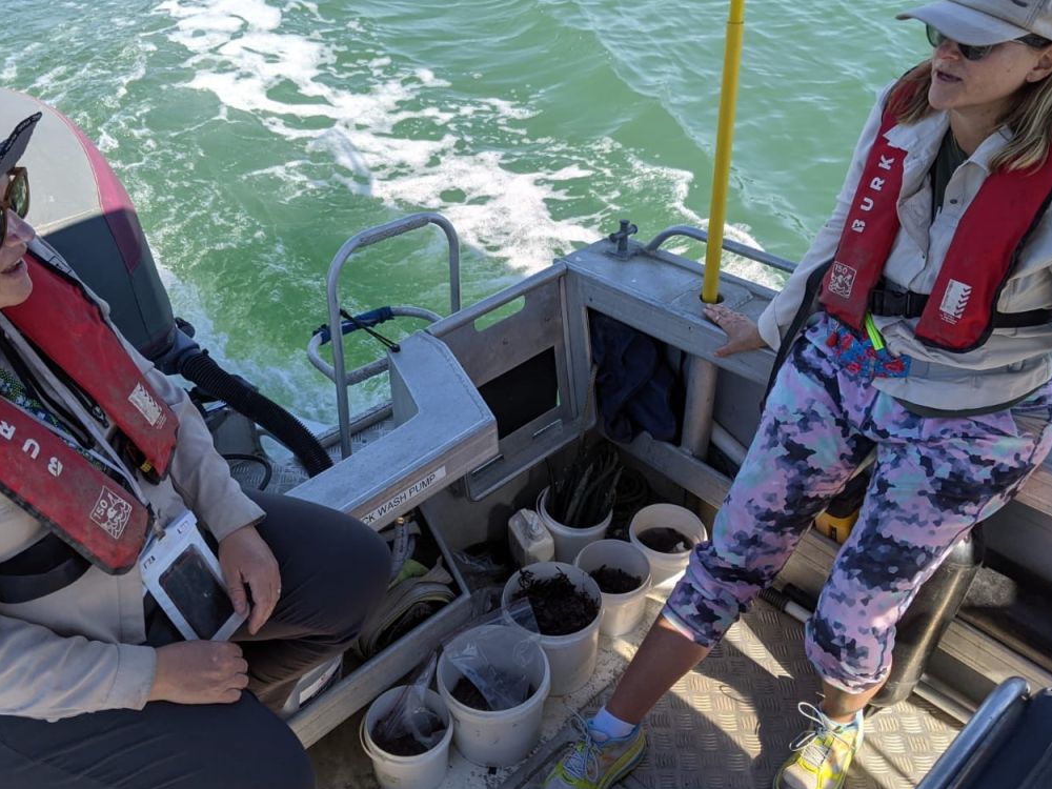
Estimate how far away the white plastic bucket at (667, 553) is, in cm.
287.3
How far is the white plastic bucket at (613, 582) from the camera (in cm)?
277.0
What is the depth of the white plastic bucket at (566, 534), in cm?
286.5
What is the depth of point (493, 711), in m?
2.346
